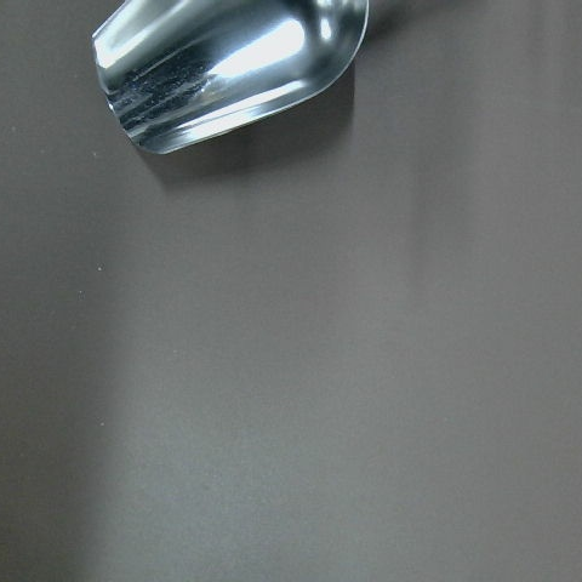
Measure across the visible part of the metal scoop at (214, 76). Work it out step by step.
Real span ≈ 12.3 cm
Opposite edges: (100, 76), (338, 76)
Apparent span = 338 - 100 = 238 px
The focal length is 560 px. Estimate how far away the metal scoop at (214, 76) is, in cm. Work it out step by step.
Distance from the camera = focal length * real span / apparent span = 560 * 12.3 / 238 = 28.9 cm
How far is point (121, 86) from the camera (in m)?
0.291
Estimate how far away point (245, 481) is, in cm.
32.7
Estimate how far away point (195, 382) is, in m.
0.321
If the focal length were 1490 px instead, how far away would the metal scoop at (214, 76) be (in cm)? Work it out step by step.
Distance from the camera = focal length * real span / apparent span = 1490 * 12.3 / 238 = 77.0 cm
